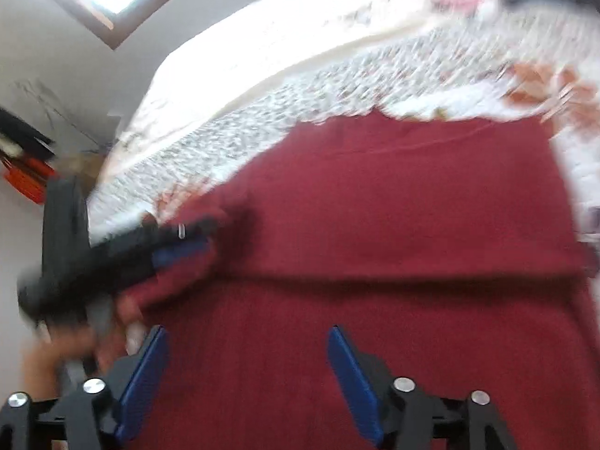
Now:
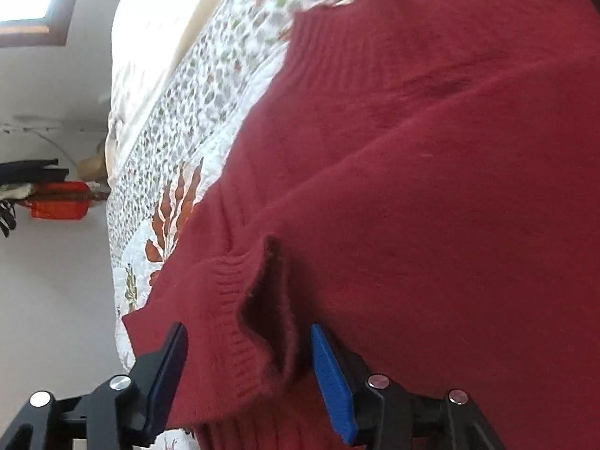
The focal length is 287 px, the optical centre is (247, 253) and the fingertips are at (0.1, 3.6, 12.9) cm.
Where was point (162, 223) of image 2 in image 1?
[164, 203]
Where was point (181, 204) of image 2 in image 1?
[187, 194]
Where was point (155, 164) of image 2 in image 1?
[167, 170]
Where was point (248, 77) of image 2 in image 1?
[260, 142]
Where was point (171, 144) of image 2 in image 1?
[188, 162]
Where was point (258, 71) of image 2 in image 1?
[266, 141]
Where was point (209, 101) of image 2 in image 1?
[230, 146]
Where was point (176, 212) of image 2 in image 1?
[180, 198]
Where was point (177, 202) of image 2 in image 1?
[184, 193]
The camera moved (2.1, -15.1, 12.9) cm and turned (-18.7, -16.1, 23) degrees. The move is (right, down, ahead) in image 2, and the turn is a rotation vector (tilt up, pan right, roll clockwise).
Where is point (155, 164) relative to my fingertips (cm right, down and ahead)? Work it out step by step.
Match in image 1: (167, 170)
Lens distortion: small
With the camera's turn undone = (167, 170) rotated by (18.7, 16.1, -23) degrees = (195, 92)
Disparity in y = 92 - 164 = -72 px
Pixels from centre = 92 - 253 = -161 px
Depth = (focal length * move down - pixels from centre * move ahead) / disparity = (287 * (-15.1) - (-161) * 12.9) / (-72) = (-4333.7 - (-2076.9)) / (-72) = -2256.8 / (-72) = 31.3 cm
Right of the camera ≈ -10.8 cm
Down from the camera ≈ -10.4 cm
Offset = (right, down, depth) - fingertips = (-10.8, -10.4, 31.3) - (0.1, 3.6, 12.9) = (-10.9, -14.0, 18.4) cm
Would closing now pinch that exact spot? no
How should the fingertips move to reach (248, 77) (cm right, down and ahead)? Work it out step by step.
Match in image 1: (260, 142)
Lens distortion: too large to triangulate
Depth by eye ≈ 14.9 cm
Right of the camera ≈ 0.1 cm
Down from the camera ≈ -10.6 cm
Offset = (right, down, depth) - fingertips = (0.1, -10.6, 14.9) - (0.1, 3.6, 12.9) = (0.0, -14.2, 2.0) cm
Would closing now pinch that exact spot? no
